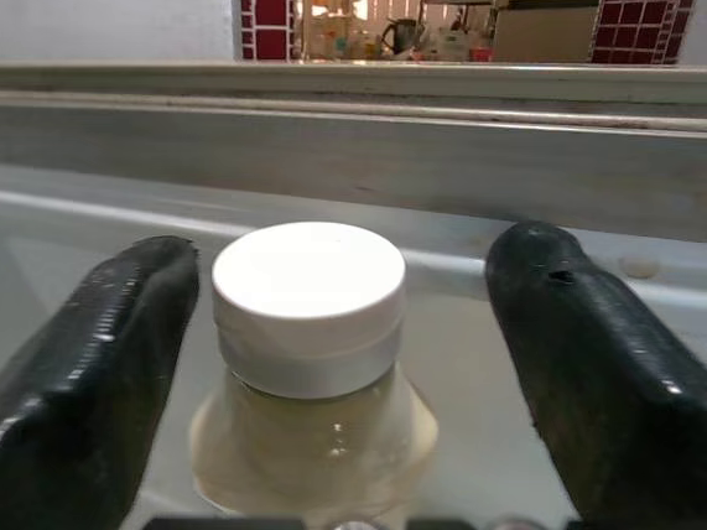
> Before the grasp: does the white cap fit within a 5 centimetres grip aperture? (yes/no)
Yes.
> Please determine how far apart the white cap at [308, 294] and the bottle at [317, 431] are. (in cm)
2.3 centimetres.
